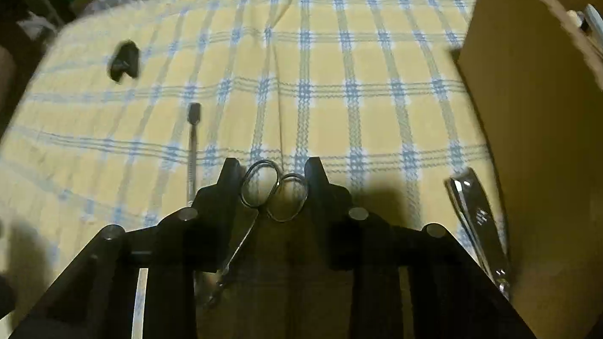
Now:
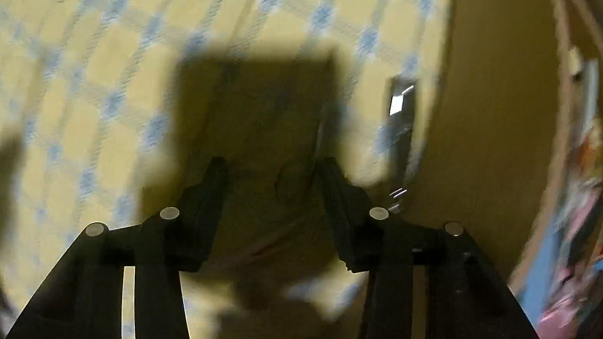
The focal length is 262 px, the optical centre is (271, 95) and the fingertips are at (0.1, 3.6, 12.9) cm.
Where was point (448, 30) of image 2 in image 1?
[469, 97]
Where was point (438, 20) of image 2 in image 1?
[457, 92]
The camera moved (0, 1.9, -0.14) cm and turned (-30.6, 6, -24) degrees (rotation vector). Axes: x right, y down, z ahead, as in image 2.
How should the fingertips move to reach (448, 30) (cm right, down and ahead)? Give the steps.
Same point in image 1: (469, 97)
Lens distortion: too large to triangulate
Depth by eye ~ 13.4 cm
Right of the camera ~ 11.1 cm
Down from the camera ~ -4.1 cm
From the fingertips = (right, down, depth) - fingertips = (11.1, -4.1, 13.4) - (0.1, 3.6, 12.9) = (11.0, -7.7, 0.5) cm
Between the fingers? no
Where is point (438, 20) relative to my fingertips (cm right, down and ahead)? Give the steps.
Same point in image 1: (457, 92)
Lens distortion: too large to triangulate
Depth by eye ~ 13.5 cm
Right of the camera ~ 10.5 cm
Down from the camera ~ -4.7 cm
From the fingertips = (right, down, depth) - fingertips = (10.5, -4.7, 13.5) - (0.1, 3.6, 12.9) = (10.4, -8.3, 0.6) cm
Between the fingers? no
